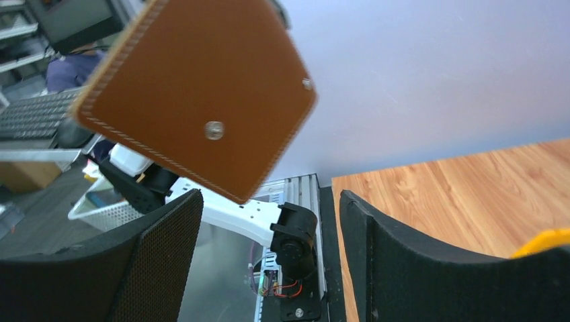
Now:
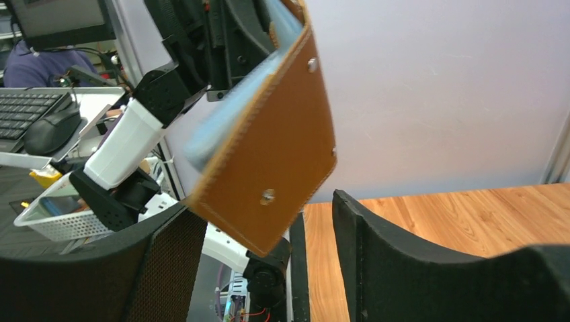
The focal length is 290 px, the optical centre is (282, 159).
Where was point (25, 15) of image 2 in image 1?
[46, 23]
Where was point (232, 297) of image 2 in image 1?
[265, 272]
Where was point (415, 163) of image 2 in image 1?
[448, 123]
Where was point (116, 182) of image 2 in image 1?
[140, 168]
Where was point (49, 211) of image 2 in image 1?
[95, 204]
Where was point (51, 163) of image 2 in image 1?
[84, 156]
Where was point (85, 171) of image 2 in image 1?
[111, 161]
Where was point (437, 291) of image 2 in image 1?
on the gripper
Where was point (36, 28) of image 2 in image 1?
[57, 33]
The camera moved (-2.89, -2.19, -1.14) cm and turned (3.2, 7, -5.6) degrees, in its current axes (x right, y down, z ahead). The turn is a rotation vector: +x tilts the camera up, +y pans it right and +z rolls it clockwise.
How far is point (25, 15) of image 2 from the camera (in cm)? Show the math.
In image 1: (46, 23)
Lens distortion: small
Corrected for the turn = (46, 23) rotated by (-3.2, -7, 5.6) degrees = (4, 2)
Parallax in x = 4 - 25 = -21 px
Pixels from centre = 4 - 282 = -278 px
Depth = (focal length · move right - pixels from centre · move ahead) / parallax = (290 · (-2.89) - (-278) · (-1.14)) / (-21) = (-838.1 - 316.92) / (-21) = -1155.02 / (-21) = 55.0 cm
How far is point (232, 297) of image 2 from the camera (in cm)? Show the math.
In image 1: (265, 272)
Lens distortion: small
Corrected for the turn = (265, 272) rotated by (-3.2, -7, 5.6) degrees = (216, 289)
Parallax in x = 216 - 232 = -16 px
Pixels from centre = 216 - 282 = -66 px
Depth = (focal length · move right - pixels from centre · move ahead) / parallax = (290 · (-2.89) - (-66) · (-1.14)) / (-16) = (-838.1 - 75.24) / (-16) = -913.34 / (-16) = 57.1 cm
